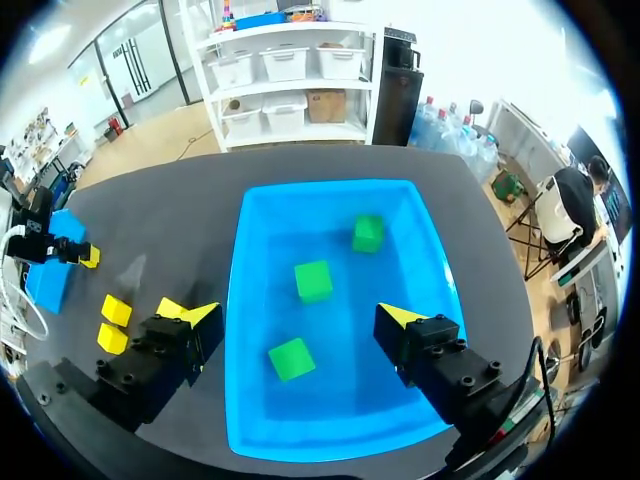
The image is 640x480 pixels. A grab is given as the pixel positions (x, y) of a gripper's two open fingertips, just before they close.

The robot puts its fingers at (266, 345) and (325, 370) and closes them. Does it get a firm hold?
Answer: No

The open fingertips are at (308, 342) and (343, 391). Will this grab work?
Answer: No

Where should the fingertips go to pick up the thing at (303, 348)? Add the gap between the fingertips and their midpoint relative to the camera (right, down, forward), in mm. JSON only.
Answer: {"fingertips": [[284, 338], [307, 379]], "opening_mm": 45, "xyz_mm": [-10, 113, 166]}

